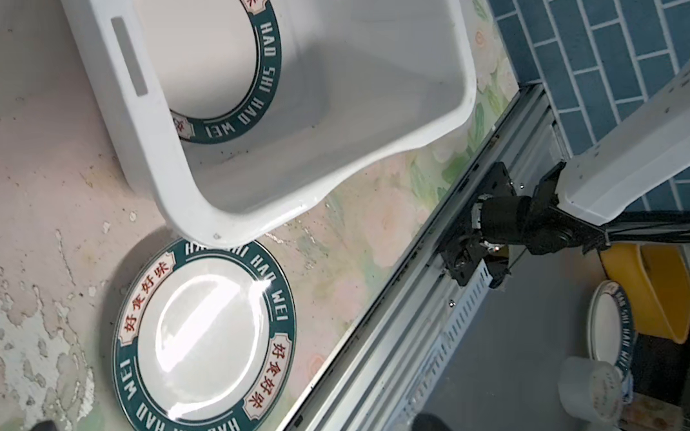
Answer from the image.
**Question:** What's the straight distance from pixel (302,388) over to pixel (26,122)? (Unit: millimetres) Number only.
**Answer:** 352

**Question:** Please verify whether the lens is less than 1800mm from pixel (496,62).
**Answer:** yes

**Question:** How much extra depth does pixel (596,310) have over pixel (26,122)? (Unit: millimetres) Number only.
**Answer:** 663

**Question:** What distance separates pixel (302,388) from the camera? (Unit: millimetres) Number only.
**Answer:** 462

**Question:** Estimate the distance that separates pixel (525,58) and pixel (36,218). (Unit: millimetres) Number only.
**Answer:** 829

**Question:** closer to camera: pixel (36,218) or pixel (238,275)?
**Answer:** pixel (36,218)

